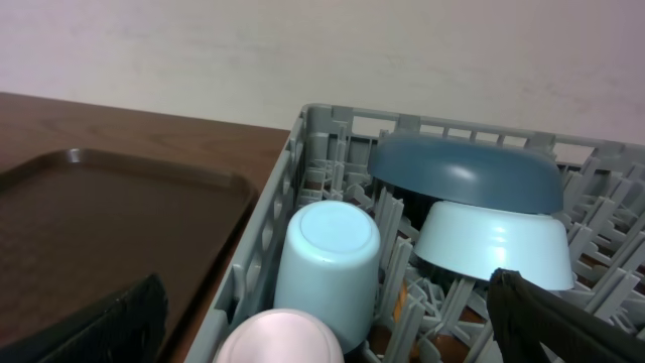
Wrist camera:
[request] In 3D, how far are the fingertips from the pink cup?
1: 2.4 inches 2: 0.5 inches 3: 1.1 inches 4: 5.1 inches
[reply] 1
